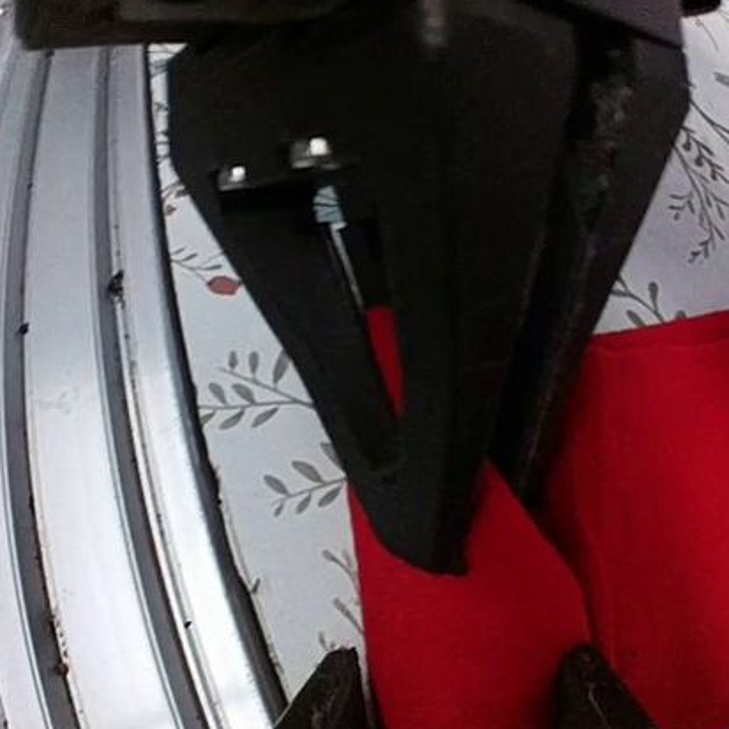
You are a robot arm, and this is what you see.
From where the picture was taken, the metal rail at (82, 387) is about 124 millimeters away.
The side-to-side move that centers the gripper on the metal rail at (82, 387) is 89 millimeters to the left.
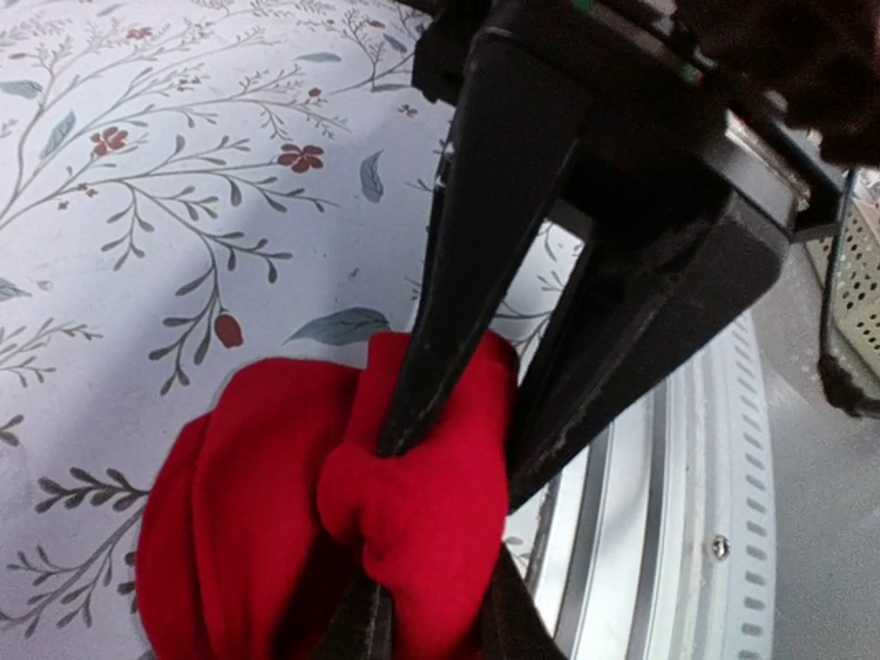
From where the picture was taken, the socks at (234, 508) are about 85 millimeters away.
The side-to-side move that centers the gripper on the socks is 41 millimeters to the left.
